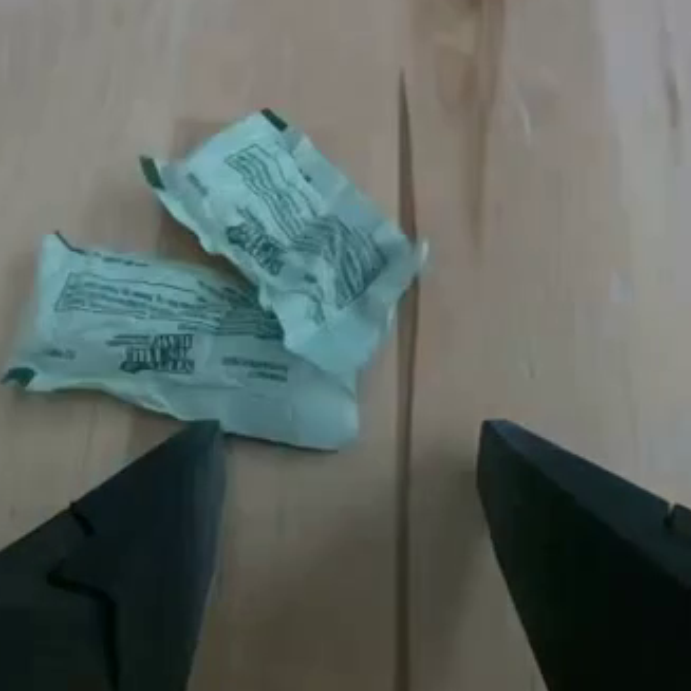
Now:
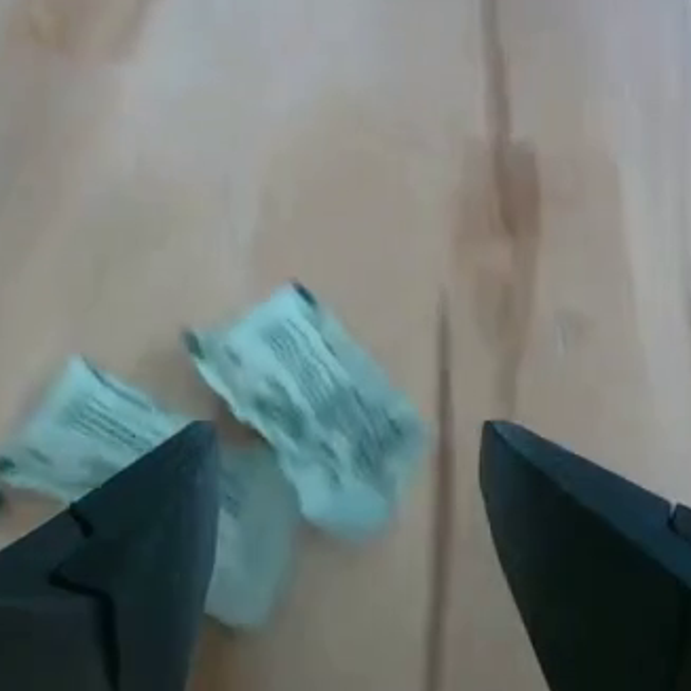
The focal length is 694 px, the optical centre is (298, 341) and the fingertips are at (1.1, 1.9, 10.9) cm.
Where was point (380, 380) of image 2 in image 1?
[364, 208]
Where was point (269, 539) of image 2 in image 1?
[251, 363]
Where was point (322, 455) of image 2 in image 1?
[302, 284]
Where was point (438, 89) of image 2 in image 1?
out of view
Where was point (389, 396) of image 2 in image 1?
[373, 223]
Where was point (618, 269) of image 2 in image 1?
[588, 38]
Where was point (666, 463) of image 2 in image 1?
[636, 252]
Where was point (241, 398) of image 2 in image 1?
[210, 229]
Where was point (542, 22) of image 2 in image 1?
out of view
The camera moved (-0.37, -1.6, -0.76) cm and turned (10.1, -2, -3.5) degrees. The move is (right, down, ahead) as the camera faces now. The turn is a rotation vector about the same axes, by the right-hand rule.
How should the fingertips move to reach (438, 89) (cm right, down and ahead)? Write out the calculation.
Same point in image 1: out of view, so can't triangulate
Estimated depth ≈ 17.9 cm
Right of the camera = (x − centre x) × depth / focal length = (438 − 298) × 17.9 / 694 = 3.6 cm
Down from the camera = (y − centre y) × depth / focal length = (89 − 341) × 17.9 / 694 = -6.5 cm
From the fingertips = (right, down, depth) − fingertips = (3.6, -6.5, 17.9) − (1.1, 1.9, 10.9) = (2.5, -8.4, 7.0) cm
Between the fingers? no
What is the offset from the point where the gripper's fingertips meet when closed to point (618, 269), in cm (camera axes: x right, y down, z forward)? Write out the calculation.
Same point in image 1: (588, 38)
Lens distortion: small
Corrected for the turn = (588, 38) rotated by (-10.1, 2, 3.5) degrees = (613, 189)
Disparity in y = 189 − 269 = -80 px
Pixels from centre = 189 − 341 = -152 px
Depth = (focal length × move down − pixels from centre × move ahead) / disparity = (694 × (-1.6) − (-152) × (-0.76)) / (-80) = (-1110.4 − 115.52) / (-80) = -1225.92 / (-80) = 15.3 cm
Right of the camera = (x − centre x) × depth / focal length = (618 − 298) × 15.3 / 694 = 7.1 cm
Down from the camera = (y − centre y) × depth / focal length = (269 − 341) × 15.3 / 694 = -1.6 cm
From the fingertips = (right, down, depth) − fingertips = (7.1, -1.6, 15.3) − (1.1, 1.9, 10.9) = (6.0, -3.5, 4.4) cm
Between the fingers? no
